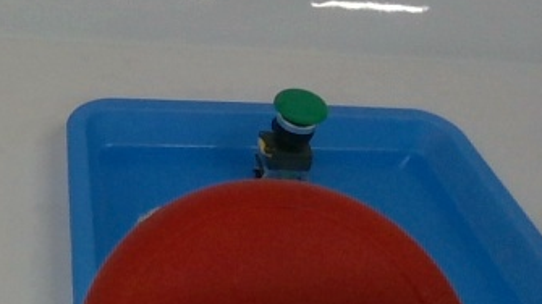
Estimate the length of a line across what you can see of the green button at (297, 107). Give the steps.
True span: about 3.6 cm
Edges: (275, 107), (326, 107)
Span in the image = 326 - 275 = 51 px
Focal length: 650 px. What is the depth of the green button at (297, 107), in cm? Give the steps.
Distance = focal length * true span / span in the image = 650 * 3.6 / 51 = 45.9 cm
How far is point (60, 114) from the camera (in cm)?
52.5
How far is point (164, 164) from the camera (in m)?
0.486
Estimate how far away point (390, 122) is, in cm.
53.7
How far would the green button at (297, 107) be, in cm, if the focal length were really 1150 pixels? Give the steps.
Distance = focal length * true span / span in the image = 1150 * 3.6 / 51 = 81.2 cm
